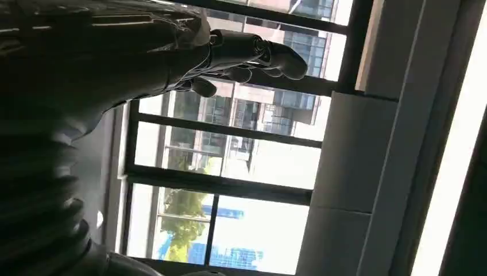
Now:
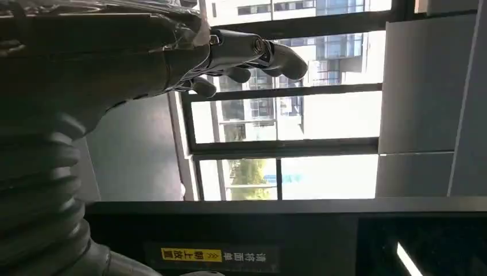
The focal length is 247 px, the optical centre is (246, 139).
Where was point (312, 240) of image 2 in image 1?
out of view
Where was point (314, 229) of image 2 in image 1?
out of view
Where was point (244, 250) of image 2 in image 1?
out of view
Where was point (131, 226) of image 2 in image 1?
out of view
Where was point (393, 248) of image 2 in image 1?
out of view
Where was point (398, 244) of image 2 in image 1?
out of view
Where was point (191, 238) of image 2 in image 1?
out of view
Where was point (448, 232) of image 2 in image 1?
out of view
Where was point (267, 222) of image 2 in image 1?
out of view
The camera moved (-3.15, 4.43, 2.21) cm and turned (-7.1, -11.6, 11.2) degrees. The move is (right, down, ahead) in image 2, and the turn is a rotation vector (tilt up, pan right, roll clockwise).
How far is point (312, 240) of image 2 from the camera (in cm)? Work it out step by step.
Match in image 1: out of view, so can't triangulate
Depth ~ 32.8 cm
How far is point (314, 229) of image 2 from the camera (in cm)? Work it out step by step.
Match in image 1: out of view, so can't triangulate
Depth ~ 32.4 cm
